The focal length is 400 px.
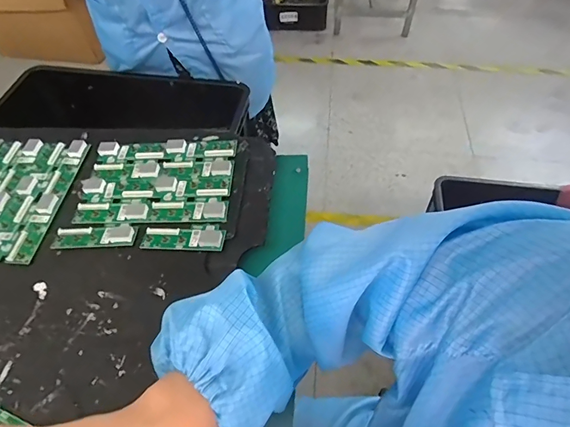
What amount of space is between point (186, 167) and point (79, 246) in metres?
0.167

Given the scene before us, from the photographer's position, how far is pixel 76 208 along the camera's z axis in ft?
1.706

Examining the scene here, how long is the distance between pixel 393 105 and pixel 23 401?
1.621 meters

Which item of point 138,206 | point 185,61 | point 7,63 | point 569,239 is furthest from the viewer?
point 7,63

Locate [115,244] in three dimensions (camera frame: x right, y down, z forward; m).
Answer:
(-0.205, 0.038, 0.482)

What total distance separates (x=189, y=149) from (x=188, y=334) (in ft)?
1.161

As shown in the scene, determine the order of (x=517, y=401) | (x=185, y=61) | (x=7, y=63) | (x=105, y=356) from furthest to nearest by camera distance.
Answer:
(x=7, y=63), (x=185, y=61), (x=105, y=356), (x=517, y=401)

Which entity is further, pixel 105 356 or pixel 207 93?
pixel 207 93

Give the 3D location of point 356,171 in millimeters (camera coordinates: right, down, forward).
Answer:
(281, -163, 1561)

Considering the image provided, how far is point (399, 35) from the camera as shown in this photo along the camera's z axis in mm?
2094

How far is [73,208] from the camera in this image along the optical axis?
521 millimetres

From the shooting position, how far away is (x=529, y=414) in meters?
0.187

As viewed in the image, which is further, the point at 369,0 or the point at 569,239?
the point at 369,0

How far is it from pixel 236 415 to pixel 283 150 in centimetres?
148.6

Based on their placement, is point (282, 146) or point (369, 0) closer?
point (282, 146)

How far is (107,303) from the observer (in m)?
0.442

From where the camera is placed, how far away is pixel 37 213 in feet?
1.683

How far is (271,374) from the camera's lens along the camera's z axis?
0.262m

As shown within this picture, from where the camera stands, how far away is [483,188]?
1.106 metres

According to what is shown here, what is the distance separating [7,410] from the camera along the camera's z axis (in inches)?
14.90

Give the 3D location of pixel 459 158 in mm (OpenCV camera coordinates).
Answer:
(714, -226, 1623)

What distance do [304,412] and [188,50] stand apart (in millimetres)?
784

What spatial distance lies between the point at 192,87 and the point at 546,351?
967mm
